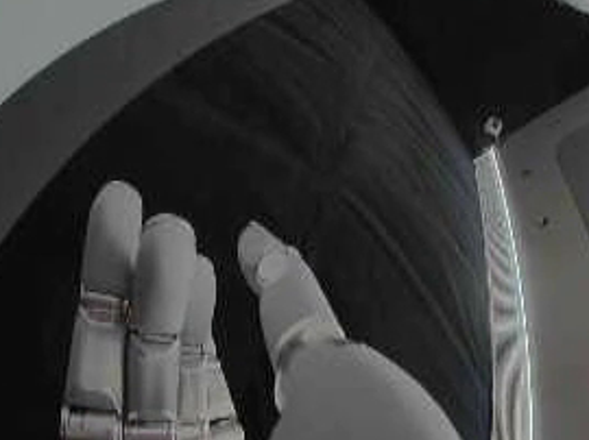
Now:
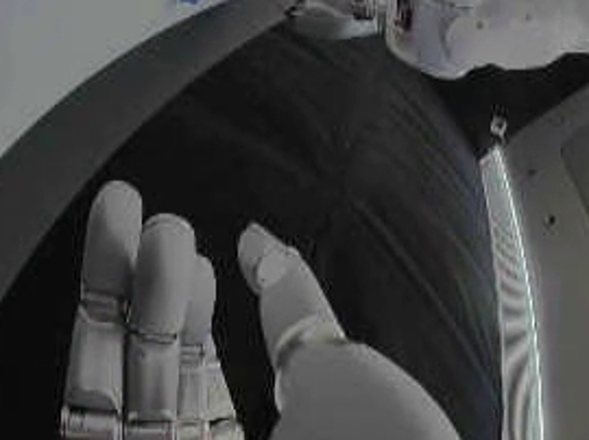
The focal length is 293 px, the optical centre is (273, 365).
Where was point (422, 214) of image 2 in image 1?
[415, 210]
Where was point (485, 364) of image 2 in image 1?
[476, 362]
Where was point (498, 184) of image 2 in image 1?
[492, 183]
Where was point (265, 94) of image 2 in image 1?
[258, 85]
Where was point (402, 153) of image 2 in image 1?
[396, 149]
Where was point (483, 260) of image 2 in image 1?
[475, 258]
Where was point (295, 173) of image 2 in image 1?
[287, 163]
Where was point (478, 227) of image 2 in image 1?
[472, 226]
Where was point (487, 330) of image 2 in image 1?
[478, 328]
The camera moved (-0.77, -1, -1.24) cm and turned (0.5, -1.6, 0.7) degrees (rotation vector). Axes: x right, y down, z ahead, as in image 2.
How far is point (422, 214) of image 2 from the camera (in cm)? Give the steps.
In image 1: (415, 210)
Lens distortion: too large to triangulate
Depth by eye ≈ 112.8 cm
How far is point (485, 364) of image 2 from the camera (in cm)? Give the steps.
In image 1: (476, 362)
Lens distortion: too large to triangulate
Depth by eye ≈ 115.4 cm
